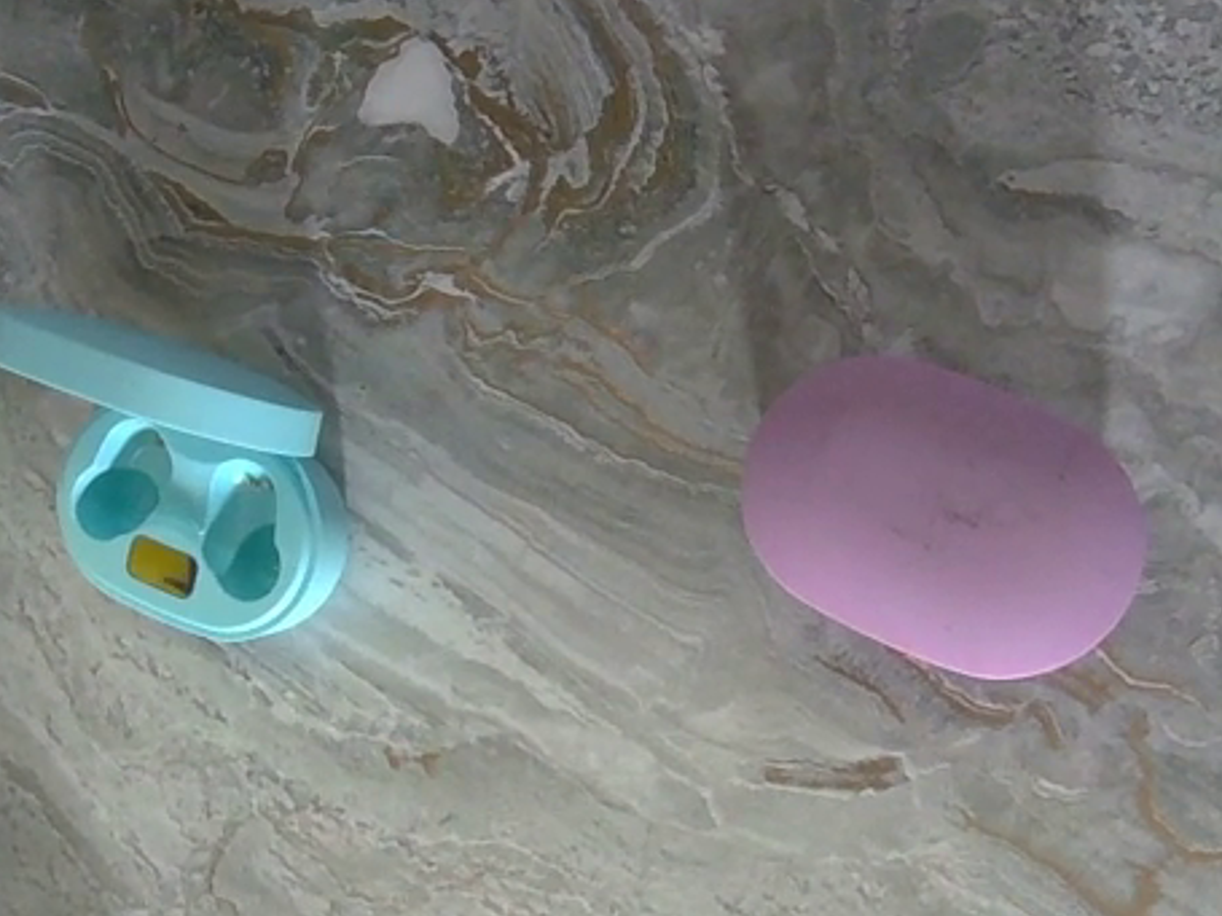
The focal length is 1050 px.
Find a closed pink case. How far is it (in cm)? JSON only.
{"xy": [946, 514], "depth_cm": 14.9}
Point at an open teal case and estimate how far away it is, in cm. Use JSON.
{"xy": [202, 500], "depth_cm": 19.5}
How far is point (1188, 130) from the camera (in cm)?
16.3
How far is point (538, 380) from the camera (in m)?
0.19
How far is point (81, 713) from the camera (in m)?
0.23
